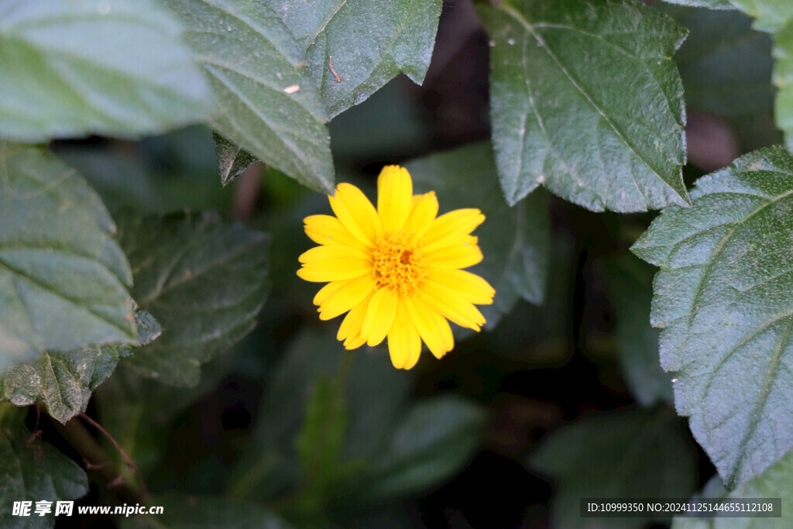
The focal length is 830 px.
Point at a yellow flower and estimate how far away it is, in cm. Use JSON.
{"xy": [396, 269], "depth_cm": 10.4}
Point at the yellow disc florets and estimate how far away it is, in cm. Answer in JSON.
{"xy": [397, 264], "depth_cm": 10.4}
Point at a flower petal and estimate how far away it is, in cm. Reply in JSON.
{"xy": [403, 338], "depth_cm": 10.2}
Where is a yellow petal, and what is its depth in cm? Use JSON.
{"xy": [334, 263], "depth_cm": 10.1}
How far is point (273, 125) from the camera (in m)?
0.09
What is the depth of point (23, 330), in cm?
7.8
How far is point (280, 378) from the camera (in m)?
0.14
